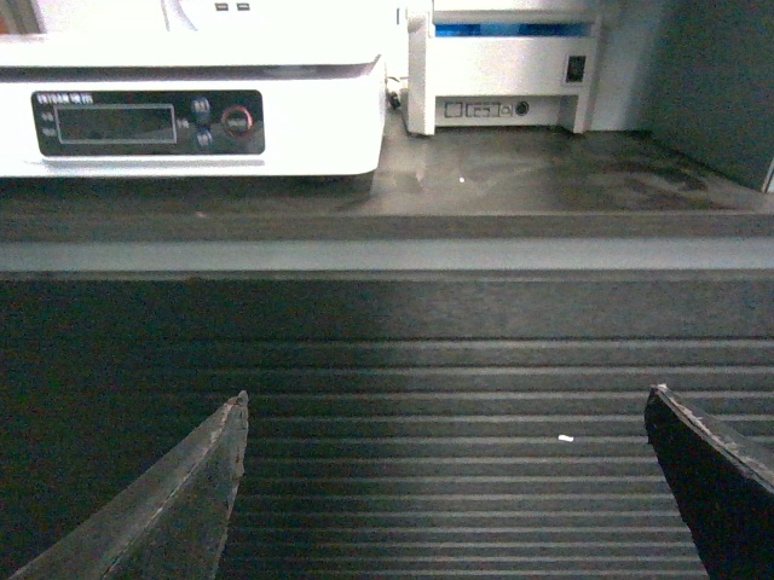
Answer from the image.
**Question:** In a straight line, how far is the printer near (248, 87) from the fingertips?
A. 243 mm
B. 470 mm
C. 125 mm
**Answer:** A

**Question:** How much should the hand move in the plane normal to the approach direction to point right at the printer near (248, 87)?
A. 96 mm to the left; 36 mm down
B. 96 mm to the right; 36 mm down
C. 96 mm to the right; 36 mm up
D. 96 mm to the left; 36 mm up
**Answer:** D

